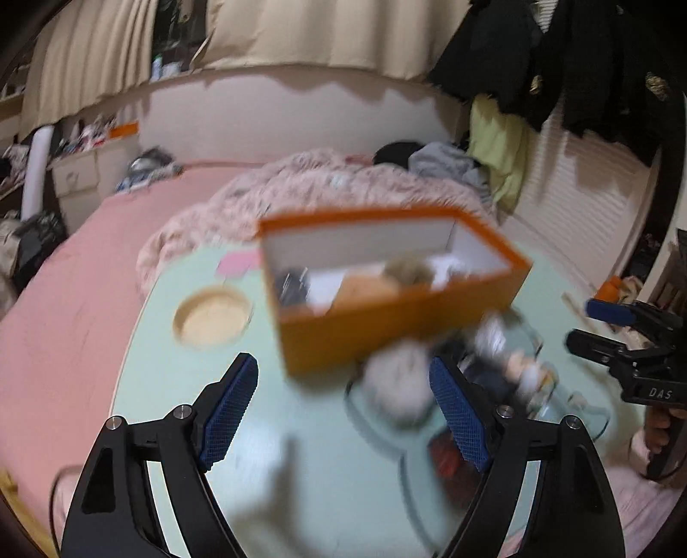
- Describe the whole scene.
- A pale green table stands in a bedroom, with an orange-sided box, a round tan disc and a cluster of small blurry items on it. Behind it is a bed with pink bedding and a rumpled patterned blanket, with curtains along the back wall and dark clothes hanging on the right. Black gripper fingers with blue pads reach in from the bottom, and part of another gripper shows at the right edge.
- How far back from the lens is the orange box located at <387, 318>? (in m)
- 0.167 m
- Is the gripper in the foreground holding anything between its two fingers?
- No, nothing is gripped between the two fingers.
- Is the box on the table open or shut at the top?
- It is open at the top, with things visible inside.
